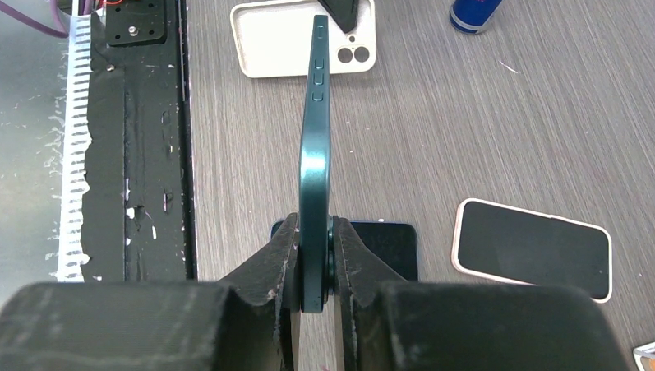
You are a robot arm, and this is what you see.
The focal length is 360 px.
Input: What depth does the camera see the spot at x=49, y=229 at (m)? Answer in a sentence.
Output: From the viewpoint of this photo, the spot at x=49, y=229 is 0.361 meters away.
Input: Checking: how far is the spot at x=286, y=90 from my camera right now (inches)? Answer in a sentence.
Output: From the viewpoint of this photo, the spot at x=286, y=90 is 16.1 inches away.
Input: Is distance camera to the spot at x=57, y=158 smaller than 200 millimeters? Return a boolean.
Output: False
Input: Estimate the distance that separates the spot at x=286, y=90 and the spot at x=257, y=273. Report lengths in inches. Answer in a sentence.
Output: The direct distance between the spot at x=286, y=90 and the spot at x=257, y=273 works out to 13.8 inches.
